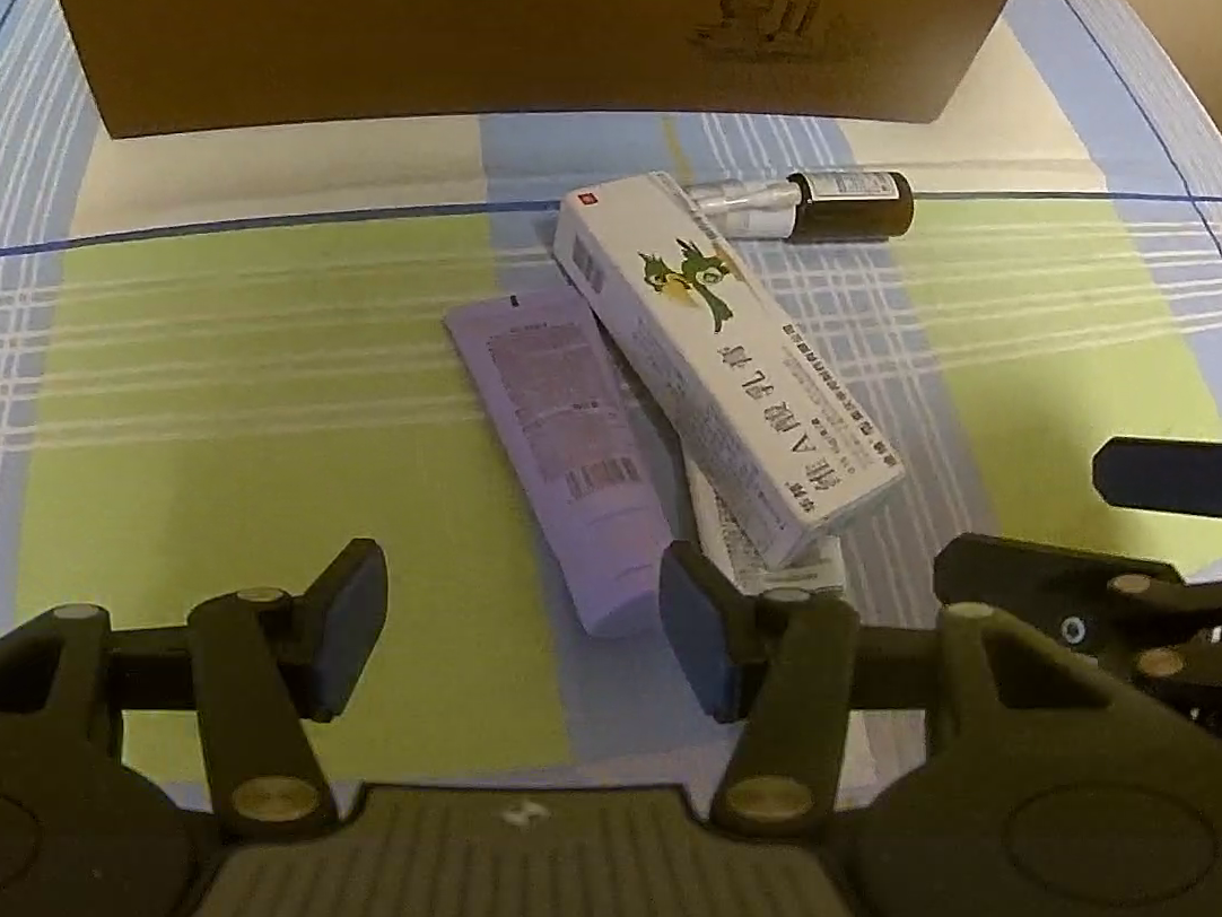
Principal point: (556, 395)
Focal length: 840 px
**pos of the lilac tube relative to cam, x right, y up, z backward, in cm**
(1.1, -2.0, -22.3)

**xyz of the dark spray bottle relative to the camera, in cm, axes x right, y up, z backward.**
(10.9, 5.1, -27.1)

